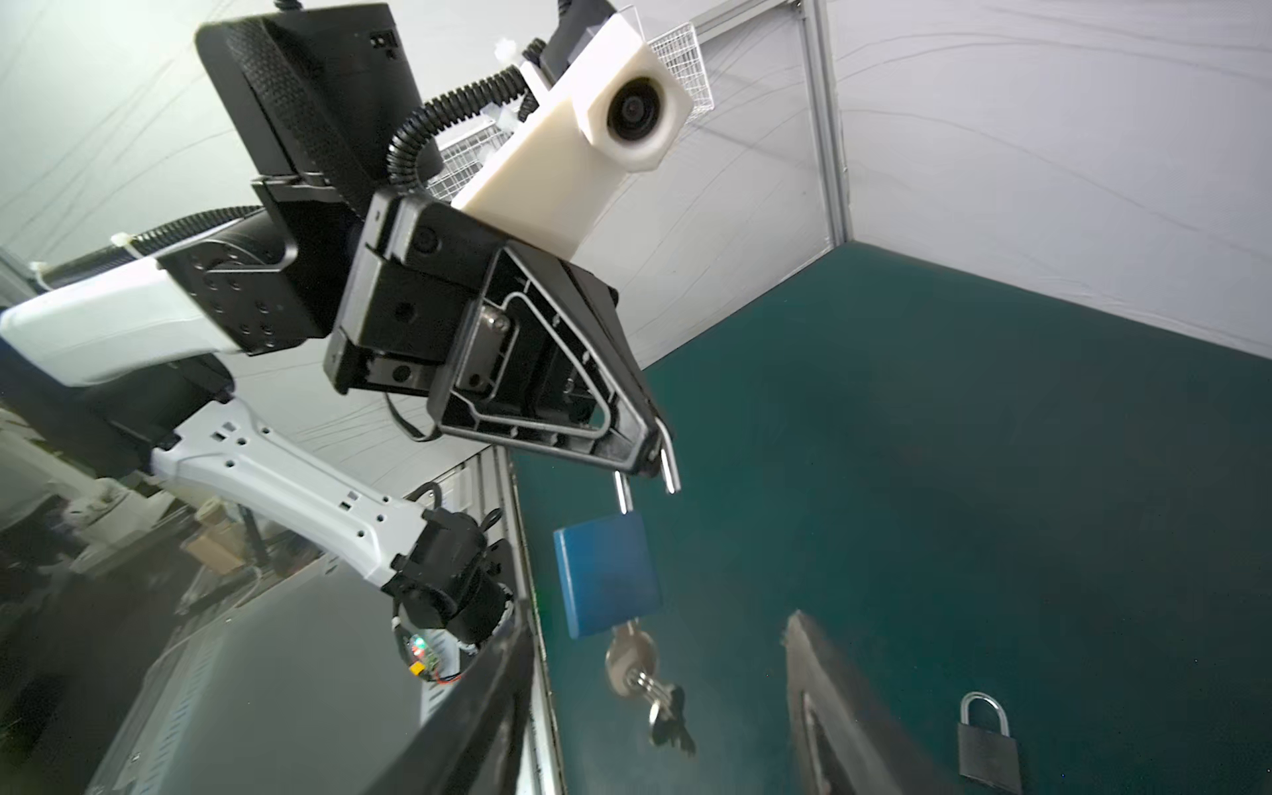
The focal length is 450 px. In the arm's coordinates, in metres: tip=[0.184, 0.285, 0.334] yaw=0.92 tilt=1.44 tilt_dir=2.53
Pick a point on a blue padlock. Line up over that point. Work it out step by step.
Blue padlock: pixel (604, 578)
Where the gripper would land: below the image
Error right in the image ≈ -0.017 m
Error up in the image ≈ 0.022 m
Image right, in the arm's axes = (cos(yaw), sin(yaw)) = (cos(0.92), sin(0.92)) = (0.606, 0.796)
Image up, in the arm's axes = (-sin(yaw), cos(yaw)) = (-0.796, 0.606)
Move = error right * image right + error up * image up = -0.017 * (0.606, 0.796) + 0.022 * (-0.796, 0.606) = (-0.028, 0.000) m
Goal = tip + move = (0.184, 0.285) + (-0.028, 0.000) = (0.156, 0.285) m
Length of the move = sqrt((-0.028)^2 + 0.000^2) = 0.028 m
Already lined up (within 0.02 m)? 0.028 >= 0.02, so no
